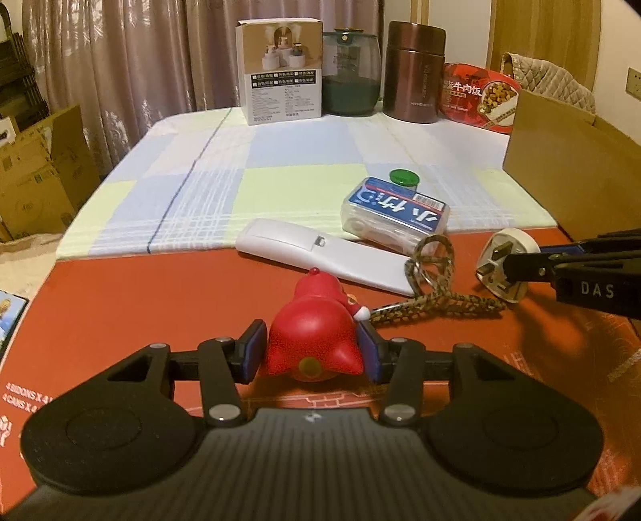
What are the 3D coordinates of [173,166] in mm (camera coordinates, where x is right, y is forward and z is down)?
(-189, 363, -119)

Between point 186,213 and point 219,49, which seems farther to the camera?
point 219,49

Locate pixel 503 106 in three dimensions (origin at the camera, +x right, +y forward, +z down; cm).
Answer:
(39.2, 46.7, -30.3)

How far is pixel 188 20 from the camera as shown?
36.01 inches

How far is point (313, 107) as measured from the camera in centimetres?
48.0

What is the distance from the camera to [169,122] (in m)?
0.52

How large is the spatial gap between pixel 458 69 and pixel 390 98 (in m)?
0.17

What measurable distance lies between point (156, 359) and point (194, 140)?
434mm

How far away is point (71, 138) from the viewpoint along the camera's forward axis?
28.10 inches

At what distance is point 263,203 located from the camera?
29.2 centimetres

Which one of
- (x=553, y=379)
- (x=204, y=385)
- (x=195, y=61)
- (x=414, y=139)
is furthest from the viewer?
(x=195, y=61)

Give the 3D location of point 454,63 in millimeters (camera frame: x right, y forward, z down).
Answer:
(289, 470, -388)

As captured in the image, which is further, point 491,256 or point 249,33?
point 249,33

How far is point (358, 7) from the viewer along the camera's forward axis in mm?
1034

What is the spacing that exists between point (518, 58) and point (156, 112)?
150.7cm

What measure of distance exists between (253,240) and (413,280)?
123mm

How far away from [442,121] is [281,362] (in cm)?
56.9

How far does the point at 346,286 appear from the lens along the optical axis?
214 mm

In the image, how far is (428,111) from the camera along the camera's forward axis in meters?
0.48

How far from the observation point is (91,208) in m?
0.30

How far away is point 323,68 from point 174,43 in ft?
3.51

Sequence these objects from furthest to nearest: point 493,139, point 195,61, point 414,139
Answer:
point 195,61 > point 493,139 > point 414,139

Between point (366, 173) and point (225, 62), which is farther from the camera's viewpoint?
point (225, 62)
